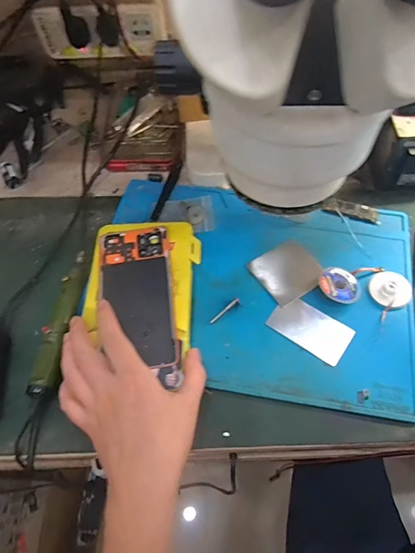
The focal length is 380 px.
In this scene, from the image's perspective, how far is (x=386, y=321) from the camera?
1.246ft

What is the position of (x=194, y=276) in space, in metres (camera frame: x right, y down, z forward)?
(-0.014, 0.000, 0.414)

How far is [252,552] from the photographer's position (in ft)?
3.045

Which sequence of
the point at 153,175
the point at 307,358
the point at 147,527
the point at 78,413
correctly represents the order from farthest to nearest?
1. the point at 153,175
2. the point at 307,358
3. the point at 78,413
4. the point at 147,527

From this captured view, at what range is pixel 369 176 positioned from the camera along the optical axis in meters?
0.472

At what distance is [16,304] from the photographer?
0.407 m

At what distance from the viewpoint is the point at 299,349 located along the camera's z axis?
1.223ft

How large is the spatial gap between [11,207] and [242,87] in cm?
42.5

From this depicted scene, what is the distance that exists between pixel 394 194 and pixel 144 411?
1.246ft

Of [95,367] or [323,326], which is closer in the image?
[95,367]

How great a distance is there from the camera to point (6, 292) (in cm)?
41.3

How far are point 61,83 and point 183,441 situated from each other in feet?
1.815

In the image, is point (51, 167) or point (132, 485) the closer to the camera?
point (132, 485)

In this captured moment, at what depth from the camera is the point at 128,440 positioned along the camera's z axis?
281 millimetres

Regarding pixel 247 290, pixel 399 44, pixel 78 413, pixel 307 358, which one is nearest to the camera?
pixel 399 44

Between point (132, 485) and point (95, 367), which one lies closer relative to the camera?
point (132, 485)

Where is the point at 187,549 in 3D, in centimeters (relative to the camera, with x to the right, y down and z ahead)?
(-4.8, 66.6, 89.1)

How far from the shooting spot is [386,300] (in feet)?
1.279

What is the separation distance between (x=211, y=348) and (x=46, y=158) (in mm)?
354

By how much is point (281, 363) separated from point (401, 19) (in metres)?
0.289

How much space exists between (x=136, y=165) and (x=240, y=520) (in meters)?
0.909

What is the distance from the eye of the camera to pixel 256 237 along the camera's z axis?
0.446 metres

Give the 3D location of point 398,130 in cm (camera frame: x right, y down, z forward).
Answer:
(20.6, -15.7, 40.6)
